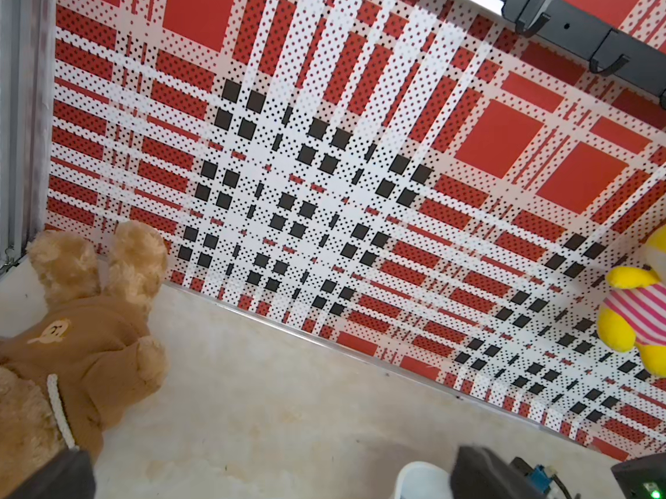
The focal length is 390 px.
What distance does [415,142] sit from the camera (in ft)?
1.62

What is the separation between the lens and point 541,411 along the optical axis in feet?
2.48

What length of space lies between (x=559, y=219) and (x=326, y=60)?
35.7 cm

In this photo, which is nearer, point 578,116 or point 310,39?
point 310,39

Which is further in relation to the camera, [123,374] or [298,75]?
[298,75]

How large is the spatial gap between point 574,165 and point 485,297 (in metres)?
0.21

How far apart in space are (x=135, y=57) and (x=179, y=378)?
1.161ft

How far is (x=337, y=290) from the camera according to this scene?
0.62m

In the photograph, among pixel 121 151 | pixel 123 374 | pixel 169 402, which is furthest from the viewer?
pixel 121 151

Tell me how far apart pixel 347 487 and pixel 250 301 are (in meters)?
0.29

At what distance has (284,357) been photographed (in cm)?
55.3

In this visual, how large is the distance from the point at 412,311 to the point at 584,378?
1.025 ft

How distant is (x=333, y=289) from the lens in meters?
0.62

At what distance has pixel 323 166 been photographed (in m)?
0.51

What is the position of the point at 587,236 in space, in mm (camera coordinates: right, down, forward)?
(324, -16, 575)

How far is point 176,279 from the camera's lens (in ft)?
1.95

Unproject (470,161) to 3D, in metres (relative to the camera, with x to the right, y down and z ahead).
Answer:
(0.161, -0.100, 0.511)

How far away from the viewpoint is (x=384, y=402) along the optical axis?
0.58 metres

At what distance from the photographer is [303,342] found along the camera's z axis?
595mm

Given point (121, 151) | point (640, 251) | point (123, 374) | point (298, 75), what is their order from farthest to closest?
1. point (640, 251)
2. point (121, 151)
3. point (298, 75)
4. point (123, 374)

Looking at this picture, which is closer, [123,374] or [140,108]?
[123,374]

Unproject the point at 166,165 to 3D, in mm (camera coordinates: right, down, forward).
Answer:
(-222, -104, 491)

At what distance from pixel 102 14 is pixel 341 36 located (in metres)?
0.26
